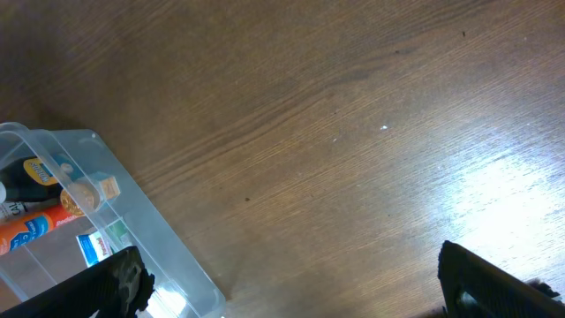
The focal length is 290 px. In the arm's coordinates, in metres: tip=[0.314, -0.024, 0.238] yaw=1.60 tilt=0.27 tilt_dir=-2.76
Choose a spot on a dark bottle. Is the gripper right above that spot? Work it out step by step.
Dark bottle: at (30, 185)
Going straight down, the gripper lands at: (301, 152)
Offset right in the picture ≈ -0.289 m
Offset up in the picture ≈ -0.031 m
Picture right, in the arm's axes = (cos(yaw), sin(yaw)) = (cos(1.60), sin(1.60)) = (-0.029, 1.000)
Picture up, in the arm's axes = (-sin(yaw), cos(yaw)) = (-1.000, -0.029)
Move = offset right * picture right + offset up * picture up = -0.289 * (-0.029, 1.000) + (-0.031) * (-1.000, -0.029) = (0.039, -0.288) m
Target = tip + move = (0.314, -0.024) + (0.039, -0.288) = (0.353, -0.312) m
Distance to move = sqrt(0.039^2 + (-0.288)^2) = 0.291 m
Lined up (within 0.02 m)? 0.291 >= 0.02, so no
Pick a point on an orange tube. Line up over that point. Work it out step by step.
Orange tube: at (30, 226)
Going straight down, the gripper lands at: (301, 152)
Offset right in the picture ≈ -0.274 m
Offset up in the picture ≈ -0.070 m
Picture right, in the arm's axes = (cos(yaw), sin(yaw)) = (cos(1.60), sin(1.60)) = (-0.029, 1.000)
Picture up, in the arm's axes = (-sin(yaw), cos(yaw)) = (-1.000, -0.029)
Move = offset right * picture right + offset up * picture up = -0.274 * (-0.029, 1.000) + (-0.070) * (-1.000, -0.029) = (0.078, -0.272) m
Target = tip + move = (0.314, -0.024) + (0.078, -0.272) = (0.392, -0.296) m
Distance to move = sqrt(0.078^2 + (-0.272)^2) = 0.283 m
Lined up already (within 0.02 m)? 0.283 >= 0.02, so no
